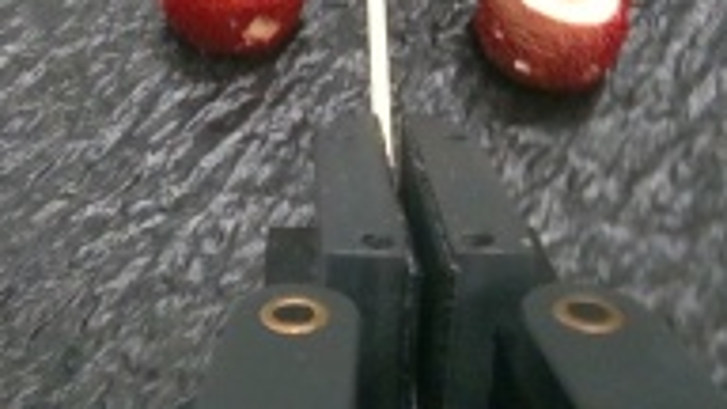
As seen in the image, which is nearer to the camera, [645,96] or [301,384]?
[301,384]

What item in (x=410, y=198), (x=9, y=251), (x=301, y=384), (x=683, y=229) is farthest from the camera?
(x=683, y=229)

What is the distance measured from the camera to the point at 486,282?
0.08 m

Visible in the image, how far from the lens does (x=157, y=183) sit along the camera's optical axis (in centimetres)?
14.4

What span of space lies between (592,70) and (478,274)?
3.56 inches

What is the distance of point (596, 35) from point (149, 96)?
8.4 centimetres

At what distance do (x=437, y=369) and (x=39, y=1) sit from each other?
11.7 cm

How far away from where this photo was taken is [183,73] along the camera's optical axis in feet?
0.51

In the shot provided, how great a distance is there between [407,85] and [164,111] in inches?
1.89

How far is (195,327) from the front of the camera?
13.1 cm

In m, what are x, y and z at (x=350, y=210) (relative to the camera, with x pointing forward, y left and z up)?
(0.085, 0.002, 0.000)

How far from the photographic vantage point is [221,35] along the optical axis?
0.15 meters

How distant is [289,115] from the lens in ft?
0.51

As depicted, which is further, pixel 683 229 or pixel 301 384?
pixel 683 229

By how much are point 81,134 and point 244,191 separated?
3.1 cm

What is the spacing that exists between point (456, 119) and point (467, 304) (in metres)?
0.09

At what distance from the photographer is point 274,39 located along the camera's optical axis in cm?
15.9

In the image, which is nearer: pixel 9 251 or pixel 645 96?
pixel 9 251

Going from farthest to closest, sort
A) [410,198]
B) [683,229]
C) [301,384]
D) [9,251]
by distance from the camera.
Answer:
[683,229], [9,251], [410,198], [301,384]

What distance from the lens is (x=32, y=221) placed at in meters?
0.13

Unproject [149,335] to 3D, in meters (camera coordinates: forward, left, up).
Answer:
(0.128, 0.034, -0.020)

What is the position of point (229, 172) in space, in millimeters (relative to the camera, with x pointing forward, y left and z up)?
(148, 25, 6)

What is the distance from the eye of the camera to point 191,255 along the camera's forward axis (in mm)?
138
